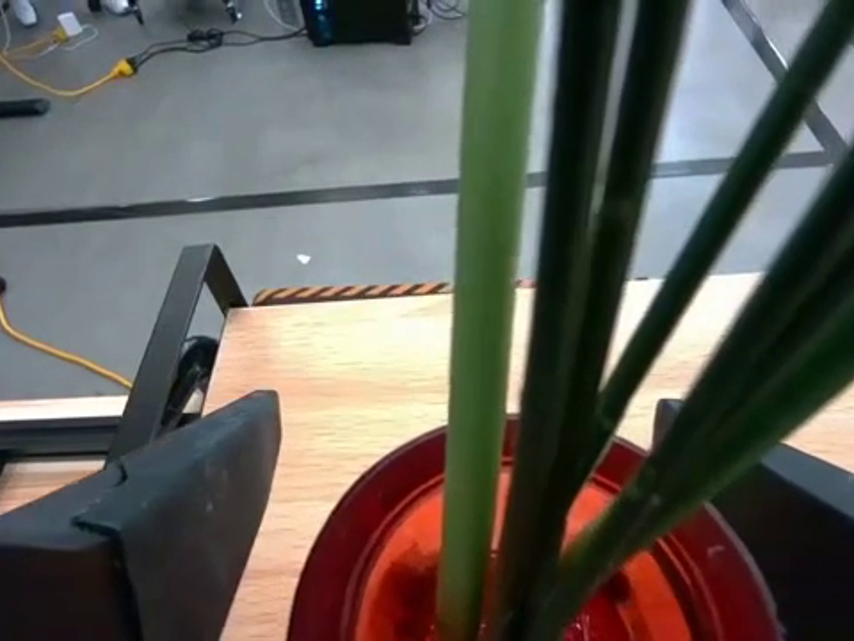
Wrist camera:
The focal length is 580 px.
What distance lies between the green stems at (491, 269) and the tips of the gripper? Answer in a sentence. From the fingertips, the distance to the green stems at (491, 269) comes to 0.069 meters.
